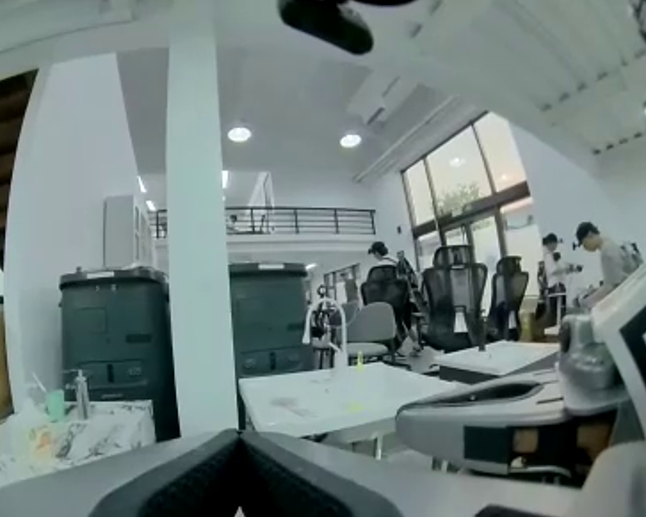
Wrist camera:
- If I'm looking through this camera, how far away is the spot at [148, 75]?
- Around 2.92 metres
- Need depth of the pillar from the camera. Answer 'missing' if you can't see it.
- Around 0.86 metres
